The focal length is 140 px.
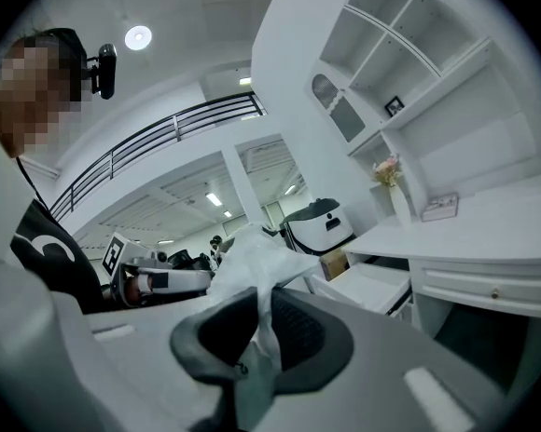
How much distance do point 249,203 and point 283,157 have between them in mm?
2136

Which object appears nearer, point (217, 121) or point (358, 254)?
point (358, 254)

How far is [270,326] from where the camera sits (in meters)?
0.099

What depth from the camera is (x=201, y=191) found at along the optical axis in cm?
328.6

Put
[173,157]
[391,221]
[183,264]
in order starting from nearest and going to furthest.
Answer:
[391,221], [183,264], [173,157]

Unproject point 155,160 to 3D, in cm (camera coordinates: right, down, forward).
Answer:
(-176.9, -86.8, 171.3)

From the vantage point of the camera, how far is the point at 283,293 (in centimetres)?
9.4

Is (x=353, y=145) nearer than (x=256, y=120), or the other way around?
(x=353, y=145)

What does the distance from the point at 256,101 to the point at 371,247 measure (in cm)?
327.5

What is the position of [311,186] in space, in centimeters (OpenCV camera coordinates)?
(61.2, -44.3, 206.0)

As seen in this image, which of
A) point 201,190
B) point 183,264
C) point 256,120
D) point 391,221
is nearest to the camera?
point 391,221

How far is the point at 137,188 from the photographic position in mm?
1654

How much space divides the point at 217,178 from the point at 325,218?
269.8cm

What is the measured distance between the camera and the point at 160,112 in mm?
2076

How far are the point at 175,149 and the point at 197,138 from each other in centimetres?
37.7

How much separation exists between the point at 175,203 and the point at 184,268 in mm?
2517

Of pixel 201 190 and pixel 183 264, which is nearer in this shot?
pixel 183 264

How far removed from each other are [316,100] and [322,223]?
102.1 centimetres

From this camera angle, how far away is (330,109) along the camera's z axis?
82.1cm

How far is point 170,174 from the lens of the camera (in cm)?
184.3

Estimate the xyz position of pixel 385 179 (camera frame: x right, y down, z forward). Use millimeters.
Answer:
(582, -187, 589)

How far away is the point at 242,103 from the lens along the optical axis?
2406mm

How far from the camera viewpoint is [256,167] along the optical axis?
3375 mm
